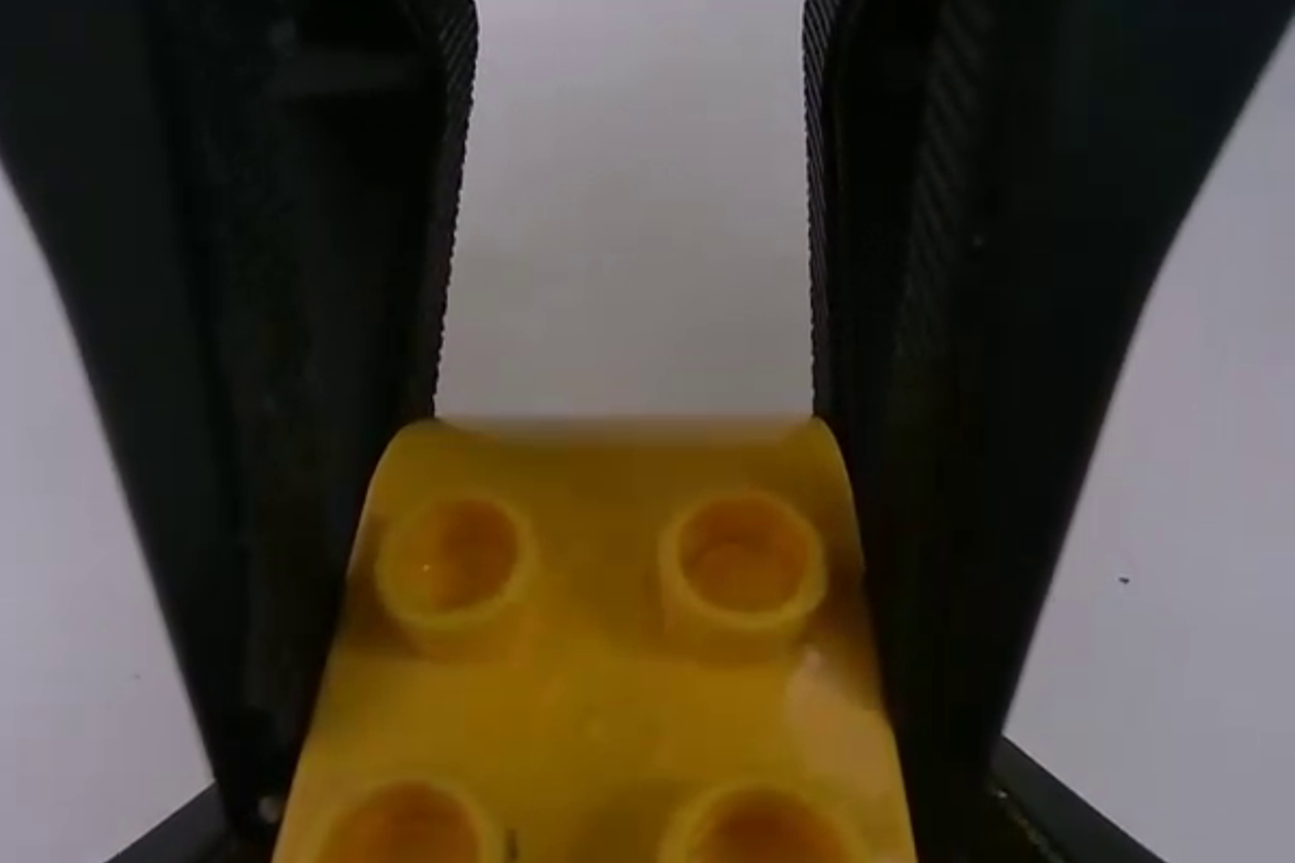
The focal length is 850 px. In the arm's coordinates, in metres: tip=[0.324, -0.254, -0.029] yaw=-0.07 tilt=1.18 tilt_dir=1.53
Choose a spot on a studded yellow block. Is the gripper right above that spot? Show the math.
Studded yellow block: pixel (606, 665)
Where the gripper would land: (626, 740)
Error right in the picture ≈ 0.003 m
Error up in the picture ≈ -0.013 m (measured parallel to the ground, though from here the point appears above the landing spot)
Picture right, in the arm's axes = (cos(yaw), sin(yaw)) = (cos(-0.07), sin(-0.07)) = (0.998, -0.070)
Picture up, in the arm's axes = (-sin(yaw), cos(yaw)) = (0.070, 0.998)
Move = error right · picture right + error up · picture up = 0.003 · (0.998, -0.070) + (-0.013) · (0.070, 0.998) = (0.002, -0.013) m
Goal = tip + move = (0.324, -0.254) + (0.002, -0.013) = (0.326, -0.267) m
Distance to move = √(0.002² + (-0.013)²) = 0.013 m
Lined up (within 0.02 m)? 0.013 < 0.02, so yes
